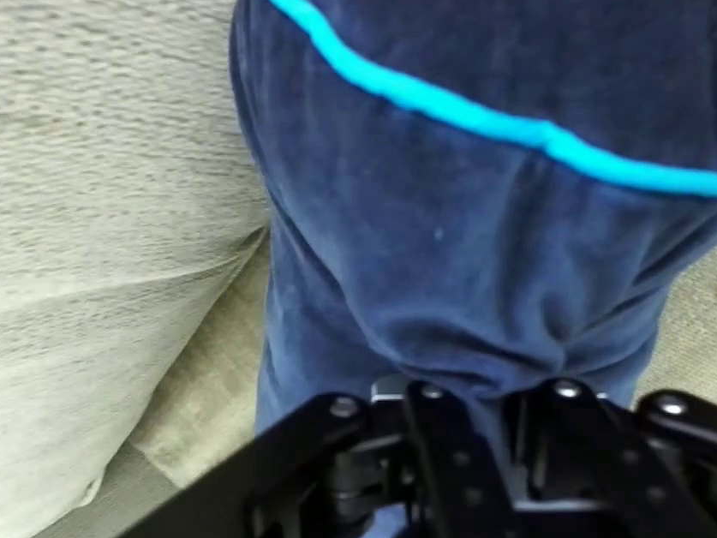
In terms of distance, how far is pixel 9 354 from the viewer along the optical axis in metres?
0.27

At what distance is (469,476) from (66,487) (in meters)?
0.42

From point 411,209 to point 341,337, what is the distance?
3.8cm

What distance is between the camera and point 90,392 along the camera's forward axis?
34.4 cm

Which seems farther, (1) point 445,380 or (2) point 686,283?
(2) point 686,283

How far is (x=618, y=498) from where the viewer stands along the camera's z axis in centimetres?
8.9

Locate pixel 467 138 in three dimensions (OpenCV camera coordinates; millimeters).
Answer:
(22, -27, 129)

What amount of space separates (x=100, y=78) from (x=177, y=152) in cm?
4.7

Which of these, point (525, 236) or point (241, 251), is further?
point (241, 251)

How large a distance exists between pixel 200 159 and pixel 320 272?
0.12m

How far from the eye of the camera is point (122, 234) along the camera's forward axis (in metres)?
0.25

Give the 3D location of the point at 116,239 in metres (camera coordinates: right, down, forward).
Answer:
(-0.098, -0.012, 0.255)

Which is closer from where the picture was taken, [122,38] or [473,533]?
[473,533]

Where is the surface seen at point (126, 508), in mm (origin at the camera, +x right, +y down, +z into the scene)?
(-223, 230, 596)

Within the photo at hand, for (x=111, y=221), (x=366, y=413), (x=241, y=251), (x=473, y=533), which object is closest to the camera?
(x=473, y=533)

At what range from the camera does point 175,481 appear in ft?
1.96

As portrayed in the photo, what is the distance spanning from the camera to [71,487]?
1.458ft

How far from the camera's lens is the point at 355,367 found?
0.15m

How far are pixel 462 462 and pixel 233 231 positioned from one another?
0.24 metres

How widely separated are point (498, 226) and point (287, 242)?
0.06 m

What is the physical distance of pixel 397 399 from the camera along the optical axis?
0.13m

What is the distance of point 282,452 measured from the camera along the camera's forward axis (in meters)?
0.11

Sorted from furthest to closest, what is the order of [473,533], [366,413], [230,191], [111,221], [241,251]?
[241,251]
[230,191]
[111,221]
[366,413]
[473,533]
